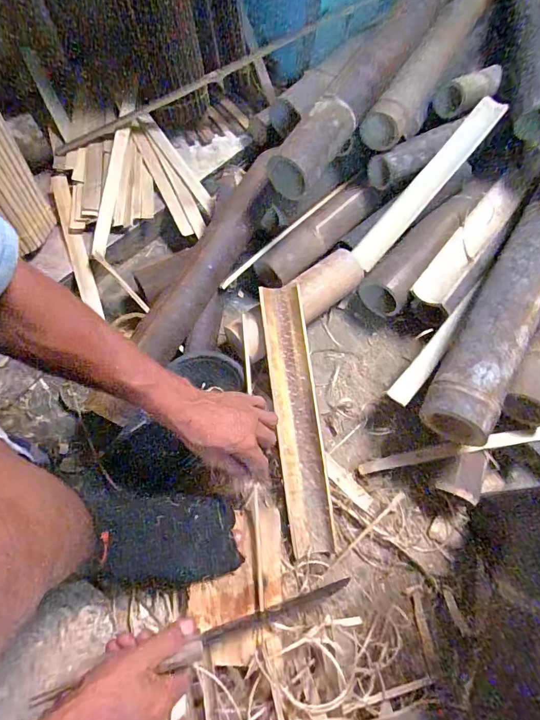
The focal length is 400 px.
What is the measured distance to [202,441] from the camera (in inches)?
17.47

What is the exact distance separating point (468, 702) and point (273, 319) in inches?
19.97

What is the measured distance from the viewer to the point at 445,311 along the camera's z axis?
0.616 metres

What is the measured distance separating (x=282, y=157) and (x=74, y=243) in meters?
0.356

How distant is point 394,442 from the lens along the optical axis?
0.584 meters

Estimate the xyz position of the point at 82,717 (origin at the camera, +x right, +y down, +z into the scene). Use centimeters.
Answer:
(-15.8, 29.9, 34.7)

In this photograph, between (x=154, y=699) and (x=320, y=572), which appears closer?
(x=154, y=699)

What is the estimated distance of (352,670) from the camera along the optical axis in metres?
0.489

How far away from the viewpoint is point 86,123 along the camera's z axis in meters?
0.660

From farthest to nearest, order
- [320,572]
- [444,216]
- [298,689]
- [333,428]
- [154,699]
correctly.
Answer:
[444,216]
[333,428]
[320,572]
[298,689]
[154,699]

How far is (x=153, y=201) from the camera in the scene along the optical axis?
2.144ft

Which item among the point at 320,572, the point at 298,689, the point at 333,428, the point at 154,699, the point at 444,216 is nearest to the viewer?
the point at 154,699

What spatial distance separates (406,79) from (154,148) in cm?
43.2

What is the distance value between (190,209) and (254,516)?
0.500 m

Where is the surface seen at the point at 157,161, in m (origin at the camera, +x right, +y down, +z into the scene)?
(-0.192, -0.341, 0.651)

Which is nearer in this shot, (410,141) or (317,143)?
(317,143)

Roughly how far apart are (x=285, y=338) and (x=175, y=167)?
0.371 m

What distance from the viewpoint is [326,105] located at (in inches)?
21.12

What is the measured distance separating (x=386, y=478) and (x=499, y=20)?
836 mm

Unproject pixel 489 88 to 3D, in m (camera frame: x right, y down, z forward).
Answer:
(0.377, -0.467, 0.666)

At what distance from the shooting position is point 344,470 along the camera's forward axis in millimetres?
590

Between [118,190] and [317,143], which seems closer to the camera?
[317,143]

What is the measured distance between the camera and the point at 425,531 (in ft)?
1.842
